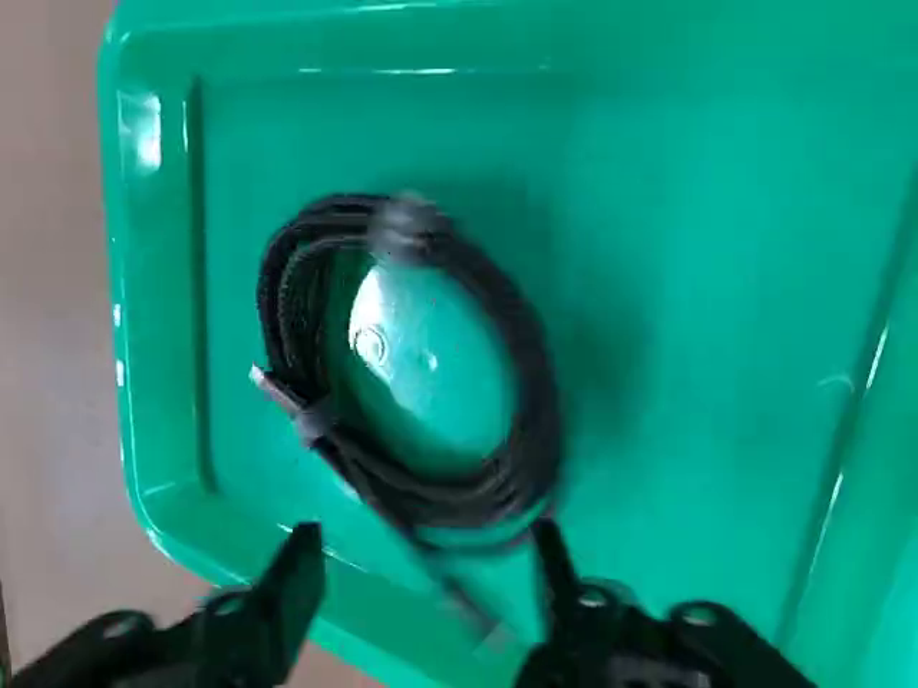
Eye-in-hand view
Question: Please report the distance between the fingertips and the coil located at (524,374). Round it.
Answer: Around 2 in.

